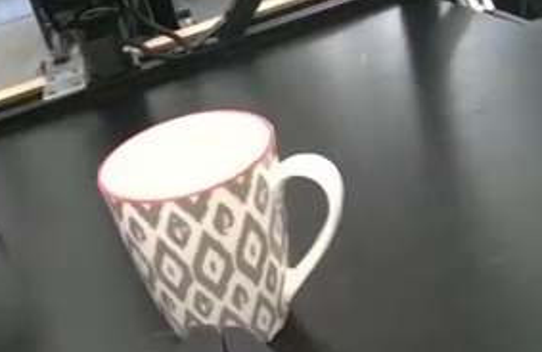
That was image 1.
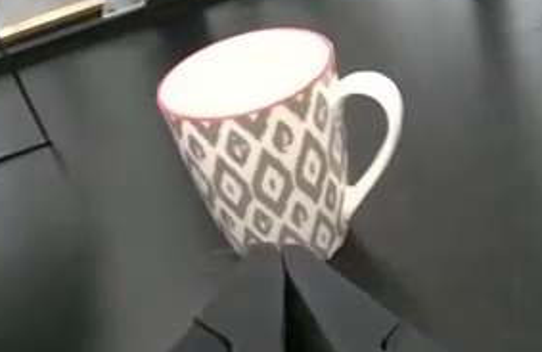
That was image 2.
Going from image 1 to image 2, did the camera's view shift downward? yes
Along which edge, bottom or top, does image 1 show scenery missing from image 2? top
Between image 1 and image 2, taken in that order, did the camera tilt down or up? down
